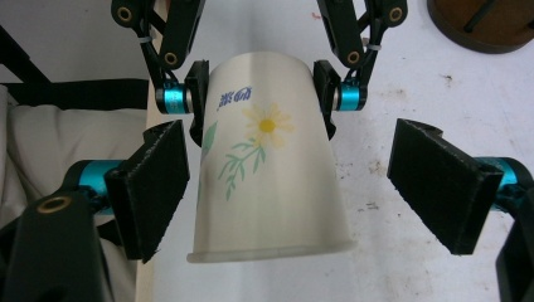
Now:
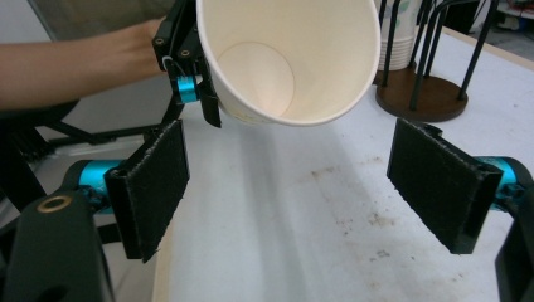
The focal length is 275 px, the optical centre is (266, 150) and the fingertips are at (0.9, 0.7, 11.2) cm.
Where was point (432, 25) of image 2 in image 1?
out of view
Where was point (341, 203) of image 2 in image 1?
[346, 141]
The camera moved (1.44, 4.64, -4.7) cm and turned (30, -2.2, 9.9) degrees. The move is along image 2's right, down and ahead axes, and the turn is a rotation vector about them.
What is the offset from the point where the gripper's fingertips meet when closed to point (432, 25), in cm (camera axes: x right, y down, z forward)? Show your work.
In image 1: out of view, so can't triangulate
Depth by eye ≈ 27.4 cm
Right of the camera ≈ 16.7 cm
Down from the camera ≈ -12.6 cm
Offset = (right, down, depth) - fingertips = (16.7, -12.6, 27.4) - (0.9, 0.7, 11.2) = (15.8, -13.3, 16.2) cm
Is that point where the fingertips would close? no
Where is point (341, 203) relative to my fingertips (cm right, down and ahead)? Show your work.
In image 1: (346, 141)
Lens distortion: small
With the camera's turn undone = (346, 141) rotated by (-30, 2.2, -9.9) degrees = (379, 279)
Parallax in y = 279 - 203 = 76 px
Pixels from centre = 279 - 150 = 129 px
Depth = (focal length × move down - pixels from centre × move ahead) / parallax = (275 × 4.64 - 129 × (-4.7)) / 76 = (1276 - (-606.3)) / 76 = 1882.3 / 76 = 24.8 cm
Right of the camera = (x - centre x) × depth / focal length = (341 - 266) × 24.8 / 275 = 6.8 cm
Down from the camera = (y - centre y) × depth / focal length = (203 - 150) × 24.8 / 275 = 4.8 cm
Offset = (right, down, depth) - fingertips = (6.8, 4.8, 24.8) - (0.9, 0.7, 11.2) = (5.9, 4.1, 13.6) cm
Is that point where the fingertips would close? no
